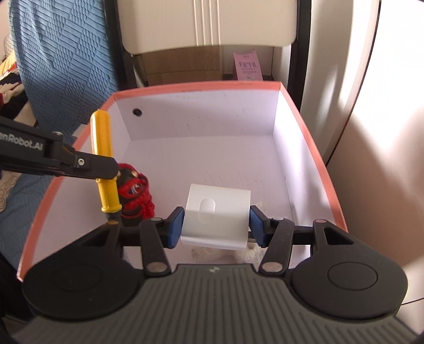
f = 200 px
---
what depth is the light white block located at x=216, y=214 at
5.4 inches from the camera.
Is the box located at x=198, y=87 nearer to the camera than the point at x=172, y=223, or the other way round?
It's the point at x=172, y=223.
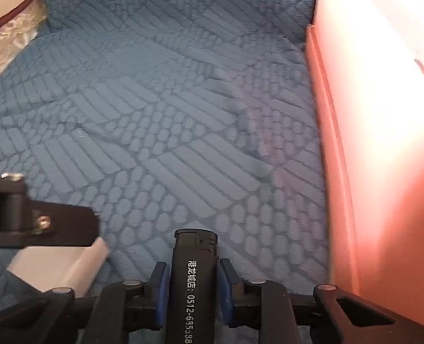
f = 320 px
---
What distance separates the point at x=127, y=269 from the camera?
Maybe 6.9 inches.
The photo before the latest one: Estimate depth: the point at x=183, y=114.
Maybe 13.8 inches.
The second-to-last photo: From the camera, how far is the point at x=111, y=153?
Its depth is about 6.4 inches.
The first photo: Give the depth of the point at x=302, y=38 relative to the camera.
It's 10.2 inches away.
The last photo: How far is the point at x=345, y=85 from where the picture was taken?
About 7.9 inches.
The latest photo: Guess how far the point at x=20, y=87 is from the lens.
The point at x=20, y=87 sits about 11.7 inches away.
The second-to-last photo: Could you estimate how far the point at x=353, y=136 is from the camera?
Around 12.8 inches.
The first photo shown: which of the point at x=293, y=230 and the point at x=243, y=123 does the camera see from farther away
The point at x=243, y=123, it's more distant.
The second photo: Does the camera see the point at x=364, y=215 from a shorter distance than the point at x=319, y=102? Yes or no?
Yes.
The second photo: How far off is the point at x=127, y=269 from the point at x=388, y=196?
My estimate is 5.6 inches.
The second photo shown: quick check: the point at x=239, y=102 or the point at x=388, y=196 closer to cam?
The closer one is the point at x=388, y=196.
